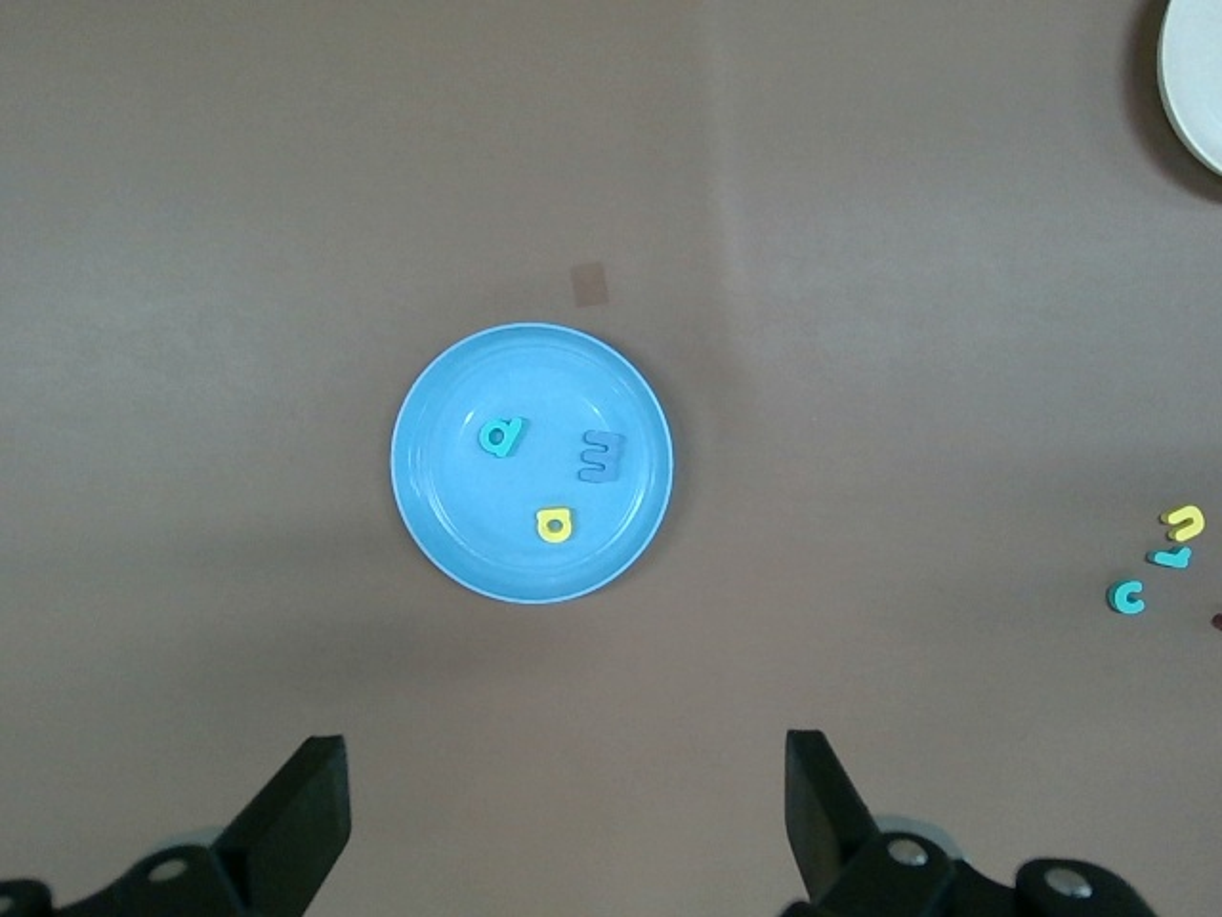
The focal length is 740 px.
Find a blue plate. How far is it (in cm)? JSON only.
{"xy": [447, 507], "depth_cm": 53.8}
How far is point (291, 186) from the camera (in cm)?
52.4
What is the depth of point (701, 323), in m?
0.535
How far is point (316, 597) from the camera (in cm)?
55.3
